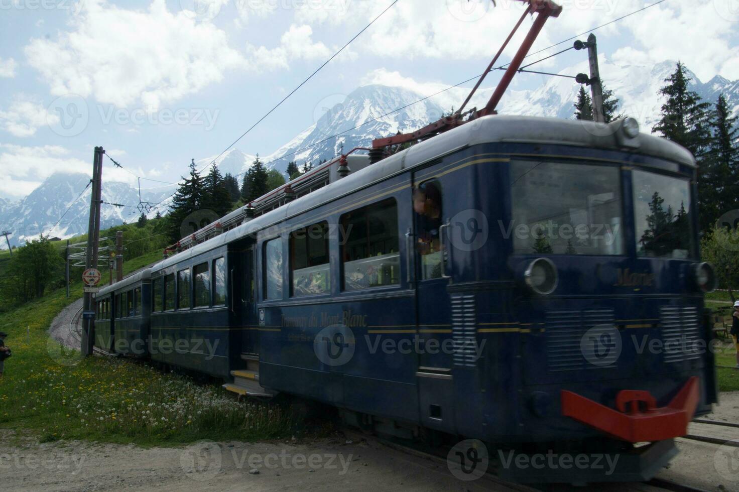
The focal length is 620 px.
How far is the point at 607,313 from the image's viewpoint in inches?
194

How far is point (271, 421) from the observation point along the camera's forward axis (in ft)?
25.7

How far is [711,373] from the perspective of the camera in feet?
18.3

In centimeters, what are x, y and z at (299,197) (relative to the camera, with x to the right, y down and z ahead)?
(-92, -64, 826)

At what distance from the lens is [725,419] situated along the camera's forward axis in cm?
754

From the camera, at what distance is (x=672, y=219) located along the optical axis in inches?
221

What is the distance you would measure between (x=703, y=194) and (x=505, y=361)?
48701 millimetres

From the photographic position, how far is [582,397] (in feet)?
15.1

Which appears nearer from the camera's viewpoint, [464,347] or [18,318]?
[464,347]

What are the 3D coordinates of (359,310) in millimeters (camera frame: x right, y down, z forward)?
(-97, 641, 6191)

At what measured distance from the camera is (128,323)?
60.1ft

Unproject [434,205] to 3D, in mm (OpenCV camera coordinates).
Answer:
(544, -345, 5250)

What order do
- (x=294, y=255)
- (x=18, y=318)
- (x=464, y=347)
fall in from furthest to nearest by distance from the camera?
(x=18, y=318) → (x=294, y=255) → (x=464, y=347)

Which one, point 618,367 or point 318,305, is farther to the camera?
point 318,305

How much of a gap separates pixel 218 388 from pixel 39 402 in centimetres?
297

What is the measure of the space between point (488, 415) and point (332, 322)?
101 inches

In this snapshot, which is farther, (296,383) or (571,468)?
(296,383)

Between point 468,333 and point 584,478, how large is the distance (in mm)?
1395

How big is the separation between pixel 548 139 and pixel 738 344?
10.1 meters

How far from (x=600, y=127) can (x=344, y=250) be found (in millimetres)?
2750

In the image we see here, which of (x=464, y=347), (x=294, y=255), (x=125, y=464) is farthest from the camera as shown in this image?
(x=294, y=255)

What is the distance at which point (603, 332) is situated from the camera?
4875mm

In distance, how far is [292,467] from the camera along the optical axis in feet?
20.7
